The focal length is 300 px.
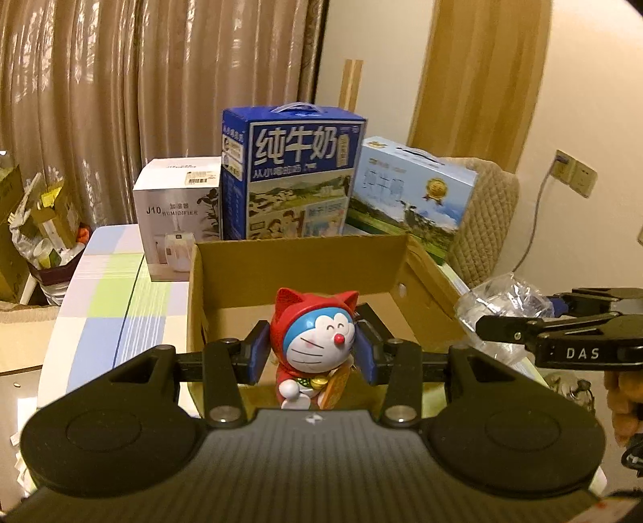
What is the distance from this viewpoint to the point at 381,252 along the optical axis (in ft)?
1.55

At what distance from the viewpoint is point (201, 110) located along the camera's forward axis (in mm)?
1224

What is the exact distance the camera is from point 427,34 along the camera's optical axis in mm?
539

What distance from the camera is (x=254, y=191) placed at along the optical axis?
42.9 centimetres

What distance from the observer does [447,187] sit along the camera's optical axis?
1.815 ft

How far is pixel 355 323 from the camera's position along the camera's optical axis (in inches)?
5.57

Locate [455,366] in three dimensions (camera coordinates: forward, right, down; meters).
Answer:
(0.079, 0.043, 0.034)

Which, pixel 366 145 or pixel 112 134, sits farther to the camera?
pixel 112 134

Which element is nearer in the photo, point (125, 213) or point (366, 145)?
point (366, 145)

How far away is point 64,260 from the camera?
0.77 meters

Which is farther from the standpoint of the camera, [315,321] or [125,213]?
[125,213]

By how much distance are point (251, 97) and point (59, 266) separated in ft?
3.51

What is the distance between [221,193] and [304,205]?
0.14 metres

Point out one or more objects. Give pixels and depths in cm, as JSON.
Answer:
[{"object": "cat figurine", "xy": [316, 342], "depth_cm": 13.1}, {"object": "blue milk carton", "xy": [293, 177], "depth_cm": 45.5}, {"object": "white box", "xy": [176, 213], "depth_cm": 41.3}]

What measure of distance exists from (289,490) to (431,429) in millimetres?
32

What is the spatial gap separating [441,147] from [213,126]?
3.494 ft

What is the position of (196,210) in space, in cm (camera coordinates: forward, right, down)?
(42.0, -17.4, -6.6)

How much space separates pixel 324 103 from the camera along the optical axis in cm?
118.8
